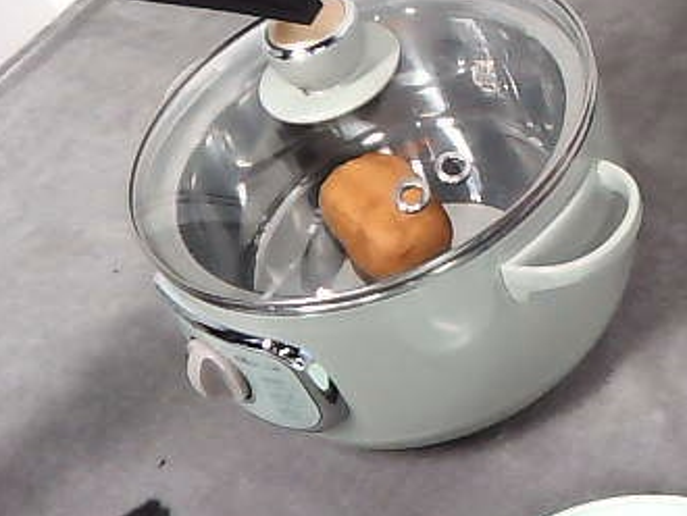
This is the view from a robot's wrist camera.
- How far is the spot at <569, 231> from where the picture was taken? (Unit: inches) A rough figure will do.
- about 16in
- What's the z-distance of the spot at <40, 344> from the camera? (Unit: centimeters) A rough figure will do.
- about 66cm
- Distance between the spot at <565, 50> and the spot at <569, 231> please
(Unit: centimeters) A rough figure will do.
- about 10cm
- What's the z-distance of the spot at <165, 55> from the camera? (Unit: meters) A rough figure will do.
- about 0.85m
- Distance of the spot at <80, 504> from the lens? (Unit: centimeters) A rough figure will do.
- about 55cm
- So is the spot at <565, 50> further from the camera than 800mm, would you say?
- nope
